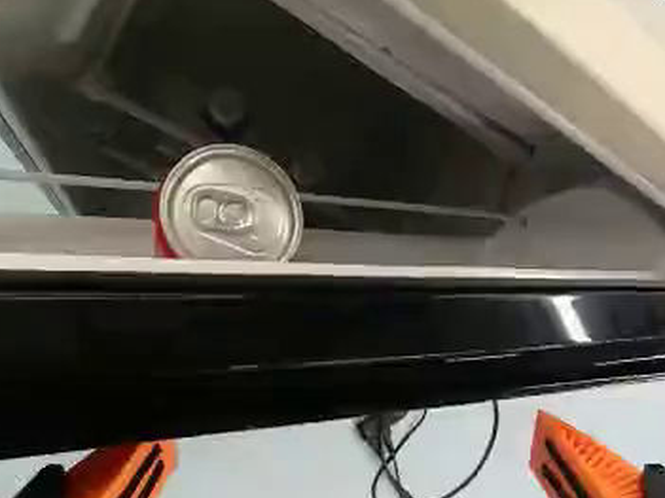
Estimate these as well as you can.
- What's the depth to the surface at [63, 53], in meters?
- 0.418 m.
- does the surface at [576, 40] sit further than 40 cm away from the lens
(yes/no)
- No.
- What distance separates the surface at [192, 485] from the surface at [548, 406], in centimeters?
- 90.8 cm.
